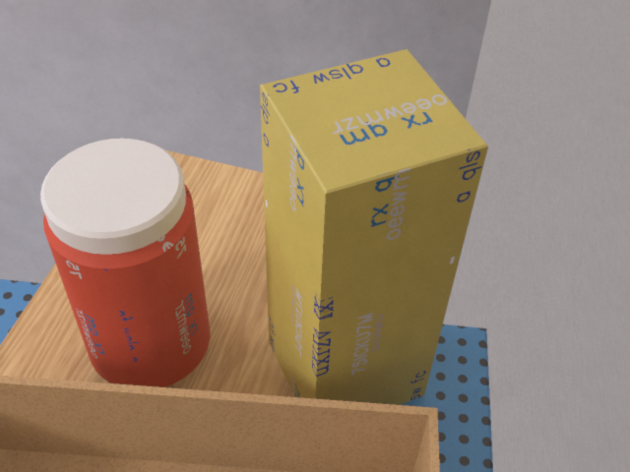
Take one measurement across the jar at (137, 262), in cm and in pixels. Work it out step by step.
Physical span ≈ 6.9 cm
Opposite edges: (59, 273), (199, 254)
Span in the image = √((199 - 59)² + (273 - 254)²) = 141 px
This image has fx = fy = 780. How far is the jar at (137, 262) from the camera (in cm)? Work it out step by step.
Distance from the camera = focal length × physical span / span in the image = 780 × 6.9 / 141 = 38.2 cm
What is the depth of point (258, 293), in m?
0.501
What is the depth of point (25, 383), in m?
0.370
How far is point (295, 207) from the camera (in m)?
0.333
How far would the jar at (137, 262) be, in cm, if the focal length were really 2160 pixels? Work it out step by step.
Distance from the camera = focal length × physical span / span in the image = 2160 × 6.9 / 141 = 105.7 cm
